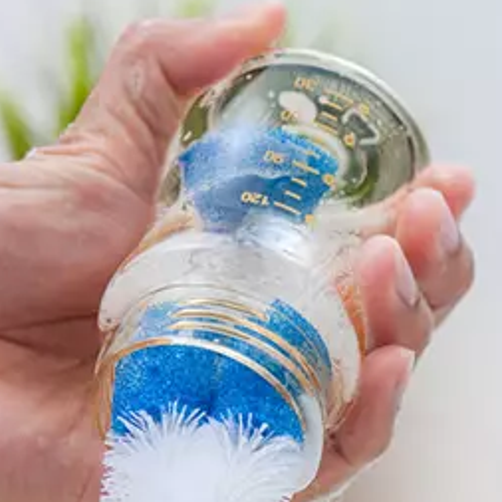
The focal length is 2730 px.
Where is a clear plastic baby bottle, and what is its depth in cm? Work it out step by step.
Position in the image: (260, 252)
Endpoints: (193, 407), (340, 62)
Span in the image = √((340 - 193)² + (407 - 62)²) = 375 px
Physical span ≈ 10.8 cm
Depth = focal length · physical span / span in the image = 2730 · 10.8 / 375 = 78.6 cm
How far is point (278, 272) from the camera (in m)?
0.776
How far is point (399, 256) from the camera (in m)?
0.864
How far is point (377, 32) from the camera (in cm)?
123.9
